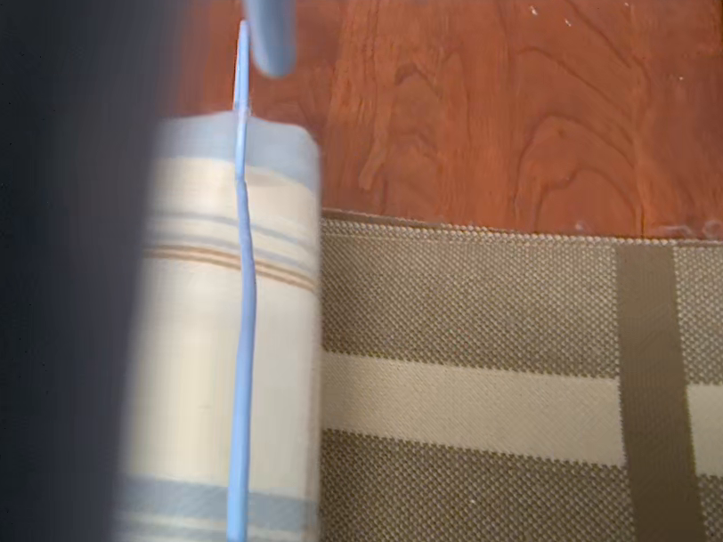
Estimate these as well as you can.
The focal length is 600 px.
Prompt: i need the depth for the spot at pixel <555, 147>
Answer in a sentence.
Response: Looking through the camera, the spot at pixel <555, 147> is about 0.319m away.

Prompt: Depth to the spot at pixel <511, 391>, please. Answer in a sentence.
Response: The spot at pixel <511, 391> sits 0.271m from the camera.

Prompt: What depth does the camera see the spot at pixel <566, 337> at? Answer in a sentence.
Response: Looking through the camera, the spot at pixel <566, 337> is about 0.280m away.

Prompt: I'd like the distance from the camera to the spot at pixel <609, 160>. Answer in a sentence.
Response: Looking through the camera, the spot at pixel <609, 160> is about 0.315m away.

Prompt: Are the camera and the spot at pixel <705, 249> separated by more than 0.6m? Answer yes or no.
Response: No.

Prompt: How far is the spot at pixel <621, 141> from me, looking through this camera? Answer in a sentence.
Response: The spot at pixel <621, 141> appears at a camera distance of 0.319m.

